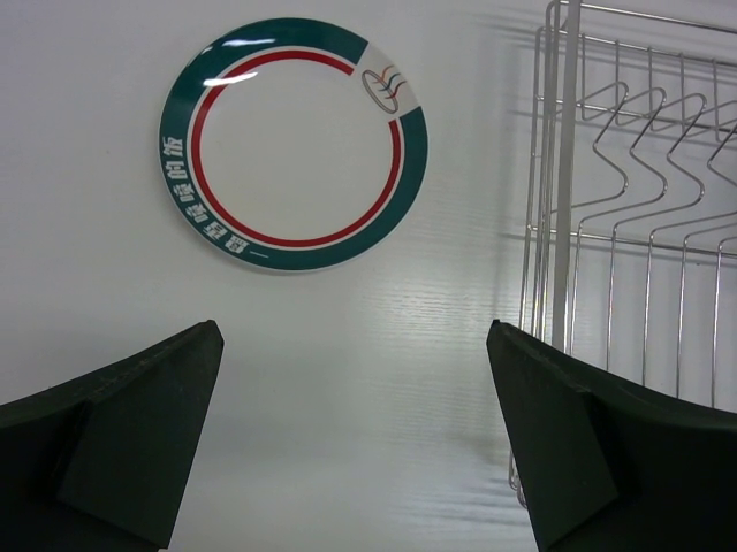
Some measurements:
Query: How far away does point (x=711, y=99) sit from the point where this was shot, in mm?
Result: ~400 mm.
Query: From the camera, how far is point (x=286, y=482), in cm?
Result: ~32.4 cm.
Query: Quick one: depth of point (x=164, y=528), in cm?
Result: ~10.8 cm.
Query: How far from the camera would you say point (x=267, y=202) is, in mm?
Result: ~341 mm.
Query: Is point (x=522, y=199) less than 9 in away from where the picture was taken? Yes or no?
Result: No.
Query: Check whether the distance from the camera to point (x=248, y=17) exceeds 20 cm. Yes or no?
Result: Yes.
